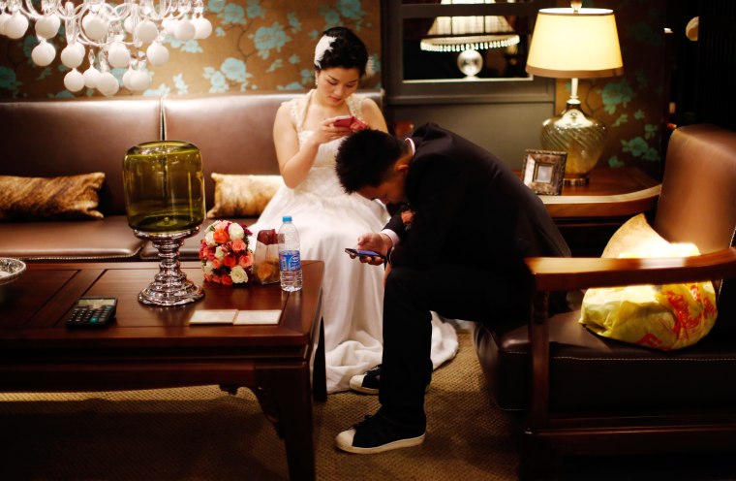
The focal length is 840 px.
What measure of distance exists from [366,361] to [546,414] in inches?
35.9

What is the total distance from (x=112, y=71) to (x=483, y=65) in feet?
5.93

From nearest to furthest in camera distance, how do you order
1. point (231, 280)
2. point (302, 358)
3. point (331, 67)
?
point (302, 358), point (231, 280), point (331, 67)

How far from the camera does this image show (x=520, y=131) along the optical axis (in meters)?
4.01

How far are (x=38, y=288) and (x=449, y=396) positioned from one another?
4.51 feet

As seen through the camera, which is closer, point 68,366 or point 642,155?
point 68,366

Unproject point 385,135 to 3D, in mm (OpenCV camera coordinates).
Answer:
(50, -296, 2361)

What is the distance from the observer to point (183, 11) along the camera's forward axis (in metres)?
2.66

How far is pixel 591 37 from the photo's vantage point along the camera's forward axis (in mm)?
3352

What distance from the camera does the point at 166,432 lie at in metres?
2.66

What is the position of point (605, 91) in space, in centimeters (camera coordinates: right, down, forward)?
(112, -70, 395)

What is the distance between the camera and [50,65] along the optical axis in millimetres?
3959

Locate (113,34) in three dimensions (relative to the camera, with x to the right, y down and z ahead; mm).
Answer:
(-859, -695, 2834)

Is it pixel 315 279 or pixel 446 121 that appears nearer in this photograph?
pixel 315 279

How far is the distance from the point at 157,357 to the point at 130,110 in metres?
1.87

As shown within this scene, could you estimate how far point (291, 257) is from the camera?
2.45m

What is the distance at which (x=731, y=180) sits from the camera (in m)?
2.36

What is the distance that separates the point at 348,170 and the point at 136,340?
2.36 ft

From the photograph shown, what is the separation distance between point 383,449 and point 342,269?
824mm

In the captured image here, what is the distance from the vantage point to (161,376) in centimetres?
216

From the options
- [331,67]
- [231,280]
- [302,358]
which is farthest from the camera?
[331,67]

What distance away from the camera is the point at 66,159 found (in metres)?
3.73

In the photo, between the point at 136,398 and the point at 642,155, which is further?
the point at 642,155
